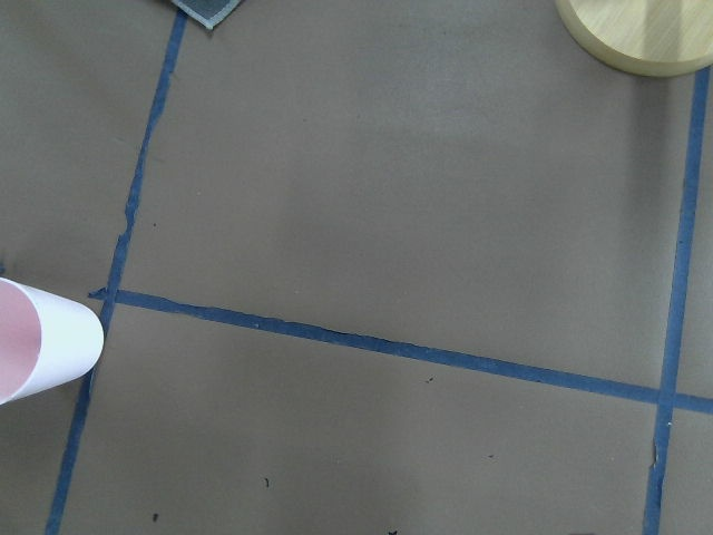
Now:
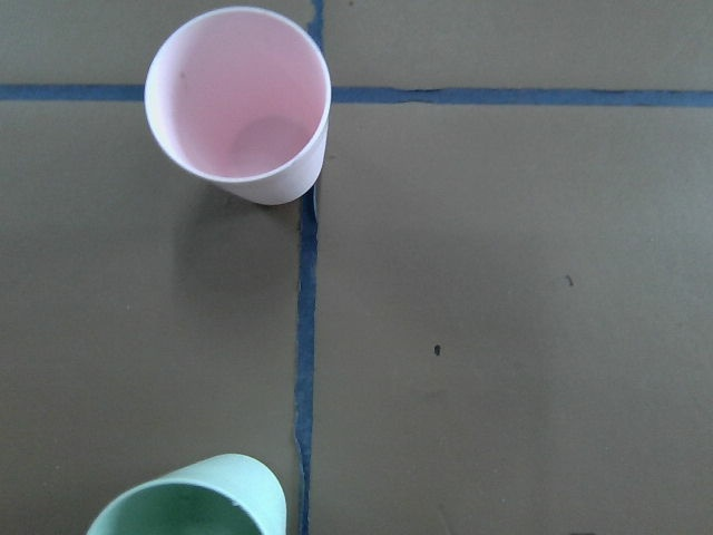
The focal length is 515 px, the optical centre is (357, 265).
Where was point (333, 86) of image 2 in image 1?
[125, 291]
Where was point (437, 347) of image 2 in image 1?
[155, 514]
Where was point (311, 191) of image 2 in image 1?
[89, 374]
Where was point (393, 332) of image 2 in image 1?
[126, 496]
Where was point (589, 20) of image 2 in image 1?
[334, 270]
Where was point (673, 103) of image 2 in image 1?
[384, 351]
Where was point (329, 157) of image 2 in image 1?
[109, 347]
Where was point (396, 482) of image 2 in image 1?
out of view
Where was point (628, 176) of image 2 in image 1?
[333, 406]
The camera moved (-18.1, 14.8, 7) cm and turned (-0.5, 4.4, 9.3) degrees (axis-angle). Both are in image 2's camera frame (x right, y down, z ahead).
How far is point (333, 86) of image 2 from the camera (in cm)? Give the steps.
Match in image 1: (125, 291)
Lens distortion: small
Without the rotation = (125, 291) rotated by (0.5, -4.4, -9.3) degrees = (83, 329)
Parallax in x = 83 - 333 = -250 px
Pixels from centre = 83 - 357 = -274 px
Depth = (focal length * move right - pixels from centre * move ahead) / parallax = (515 * (-18.1) - (-274) * 7) / (-250) = (-9321.5 - (-1918)) / (-250) = -7403.5 / (-250) = 29.6 cm
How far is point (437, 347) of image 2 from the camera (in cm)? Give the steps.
Match in image 1: (155, 514)
Lens distortion: small
Without the rotation = (155, 514) rotated by (0.5, -4.4, -9.3) degrees = (153, 549)
Parallax in x = 153 - 437 = -284 px
Pixels from centre = 153 - 357 = -204 px
Depth = (focal length * move right - pixels from centre * move ahead) / parallax = (515 * (-18.1) - (-204) * 7) / (-284) = (-9321.5 - (-1428)) / (-284) = -7893.5 / (-284) = 27.8 cm
